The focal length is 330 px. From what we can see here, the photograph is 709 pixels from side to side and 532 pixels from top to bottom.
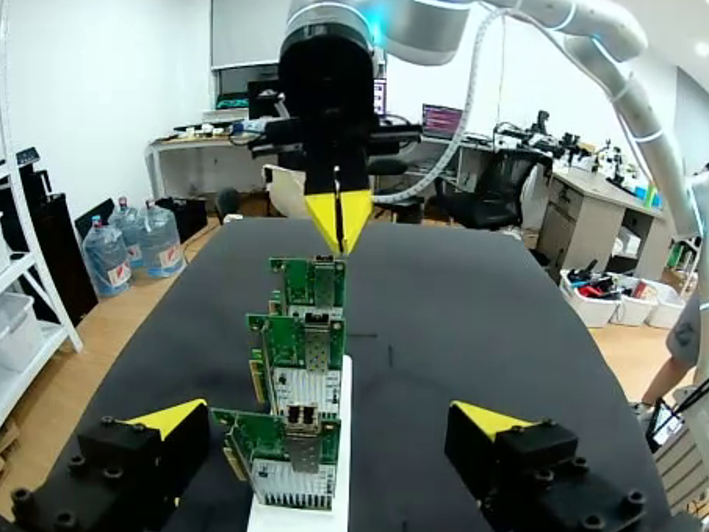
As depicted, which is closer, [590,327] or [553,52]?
[590,327]

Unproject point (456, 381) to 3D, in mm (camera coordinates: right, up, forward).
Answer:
(120, -131, 354)

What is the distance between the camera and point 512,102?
8.214 feet

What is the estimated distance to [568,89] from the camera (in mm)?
2302

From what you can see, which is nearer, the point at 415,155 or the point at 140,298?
the point at 140,298

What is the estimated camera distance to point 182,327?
401mm

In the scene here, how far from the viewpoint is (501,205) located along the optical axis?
75.41 inches

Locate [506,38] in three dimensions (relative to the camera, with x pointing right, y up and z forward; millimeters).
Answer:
(1418, 2073, 2230)

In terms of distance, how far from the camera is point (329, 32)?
0.595 feet

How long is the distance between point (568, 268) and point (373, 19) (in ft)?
6.478

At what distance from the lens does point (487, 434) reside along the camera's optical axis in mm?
77

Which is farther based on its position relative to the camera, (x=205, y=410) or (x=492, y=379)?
(x=492, y=379)

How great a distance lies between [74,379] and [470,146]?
2937 mm

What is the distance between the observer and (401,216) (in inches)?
88.66

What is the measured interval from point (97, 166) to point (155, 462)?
2558mm

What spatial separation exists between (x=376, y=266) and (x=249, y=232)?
295 mm

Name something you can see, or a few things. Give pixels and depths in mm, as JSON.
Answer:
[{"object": "black worktop", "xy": [501, 326], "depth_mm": 442}]

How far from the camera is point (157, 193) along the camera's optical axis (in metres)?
2.483
